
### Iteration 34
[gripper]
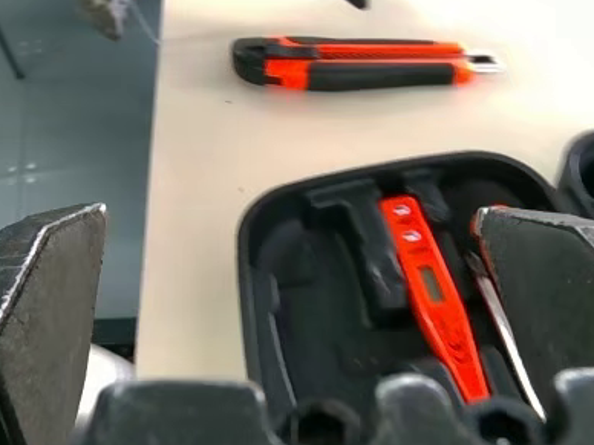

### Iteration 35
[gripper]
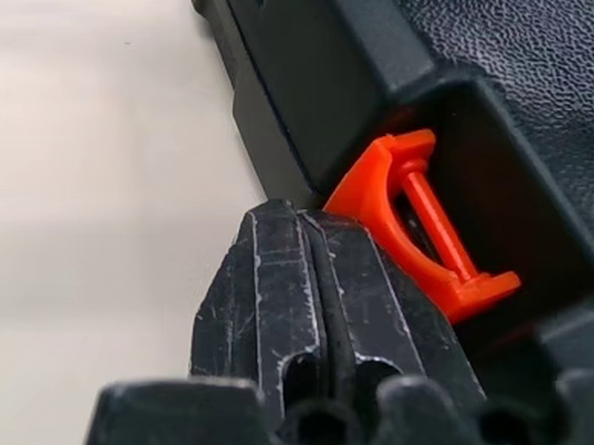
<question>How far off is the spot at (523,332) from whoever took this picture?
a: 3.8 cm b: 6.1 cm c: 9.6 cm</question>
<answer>c</answer>
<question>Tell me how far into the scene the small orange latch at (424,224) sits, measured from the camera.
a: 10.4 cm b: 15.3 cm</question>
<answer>a</answer>
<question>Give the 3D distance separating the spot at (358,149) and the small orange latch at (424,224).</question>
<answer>1.8 cm.</answer>
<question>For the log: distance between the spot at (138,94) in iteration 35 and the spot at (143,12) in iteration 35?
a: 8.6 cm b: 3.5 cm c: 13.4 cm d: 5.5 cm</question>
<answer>b</answer>
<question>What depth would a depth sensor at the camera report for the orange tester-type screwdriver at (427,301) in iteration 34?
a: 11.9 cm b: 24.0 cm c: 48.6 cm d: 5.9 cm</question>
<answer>b</answer>
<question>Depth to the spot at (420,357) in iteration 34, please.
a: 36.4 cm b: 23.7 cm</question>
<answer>b</answer>
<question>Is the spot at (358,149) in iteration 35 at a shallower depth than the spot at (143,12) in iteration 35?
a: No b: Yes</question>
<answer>b</answer>
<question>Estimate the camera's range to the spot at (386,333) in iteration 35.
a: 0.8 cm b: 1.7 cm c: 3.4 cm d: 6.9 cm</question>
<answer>d</answer>
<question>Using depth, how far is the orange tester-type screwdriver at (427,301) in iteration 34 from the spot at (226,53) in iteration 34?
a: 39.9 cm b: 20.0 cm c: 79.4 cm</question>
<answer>b</answer>
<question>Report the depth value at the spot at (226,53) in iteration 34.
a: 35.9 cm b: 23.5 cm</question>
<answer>a</answer>
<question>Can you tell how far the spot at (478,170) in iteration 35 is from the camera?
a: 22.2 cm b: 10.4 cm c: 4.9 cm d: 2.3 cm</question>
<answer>b</answer>
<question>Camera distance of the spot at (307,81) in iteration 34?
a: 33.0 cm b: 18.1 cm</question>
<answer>a</answer>
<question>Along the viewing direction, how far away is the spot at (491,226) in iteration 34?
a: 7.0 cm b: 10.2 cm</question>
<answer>b</answer>
